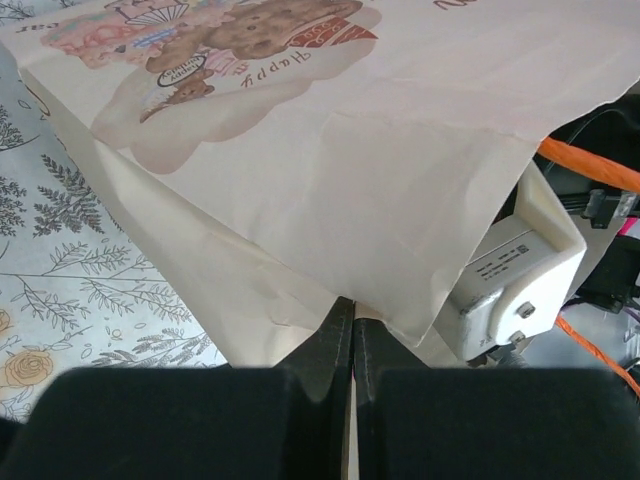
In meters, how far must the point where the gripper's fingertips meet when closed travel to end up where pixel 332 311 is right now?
0.03

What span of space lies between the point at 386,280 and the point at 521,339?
62mm

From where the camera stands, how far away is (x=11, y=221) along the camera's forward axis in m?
0.30

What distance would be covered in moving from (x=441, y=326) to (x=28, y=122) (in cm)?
28.8

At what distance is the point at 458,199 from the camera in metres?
0.12

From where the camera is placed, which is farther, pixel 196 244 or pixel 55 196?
pixel 55 196

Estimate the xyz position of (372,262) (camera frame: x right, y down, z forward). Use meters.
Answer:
(0.016, 0.007, 0.129)

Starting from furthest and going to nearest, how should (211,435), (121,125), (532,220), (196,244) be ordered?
(121,125) → (196,244) → (532,220) → (211,435)

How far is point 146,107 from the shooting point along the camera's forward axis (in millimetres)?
186

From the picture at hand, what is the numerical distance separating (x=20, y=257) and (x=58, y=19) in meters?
0.15

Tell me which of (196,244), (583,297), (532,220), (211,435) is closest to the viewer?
(211,435)

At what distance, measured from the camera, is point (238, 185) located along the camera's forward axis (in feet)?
0.48

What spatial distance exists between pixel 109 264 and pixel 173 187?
202mm

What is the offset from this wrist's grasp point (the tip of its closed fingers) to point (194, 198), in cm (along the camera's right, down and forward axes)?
(-5.5, -3.5, 0.4)

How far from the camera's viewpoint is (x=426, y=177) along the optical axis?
126 mm

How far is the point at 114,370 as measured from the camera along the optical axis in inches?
1.41

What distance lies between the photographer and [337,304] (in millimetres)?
130

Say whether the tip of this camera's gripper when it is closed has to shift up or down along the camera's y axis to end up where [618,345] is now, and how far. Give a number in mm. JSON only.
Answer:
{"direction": "down", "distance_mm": 179}

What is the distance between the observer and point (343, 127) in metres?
0.14

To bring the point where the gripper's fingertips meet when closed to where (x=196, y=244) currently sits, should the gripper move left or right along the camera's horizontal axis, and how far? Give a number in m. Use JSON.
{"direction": "left", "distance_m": 0.057}

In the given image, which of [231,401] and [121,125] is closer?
[231,401]

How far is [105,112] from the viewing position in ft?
0.64

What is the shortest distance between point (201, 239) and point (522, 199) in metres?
0.12

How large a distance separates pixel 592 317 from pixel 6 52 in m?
0.80

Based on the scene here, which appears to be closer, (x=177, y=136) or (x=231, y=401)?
(x=231, y=401)

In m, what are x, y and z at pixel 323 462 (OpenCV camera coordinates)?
(0.001, 0.030, 0.057)

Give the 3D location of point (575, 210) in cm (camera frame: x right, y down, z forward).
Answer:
(11.6, -1.4, 18.5)
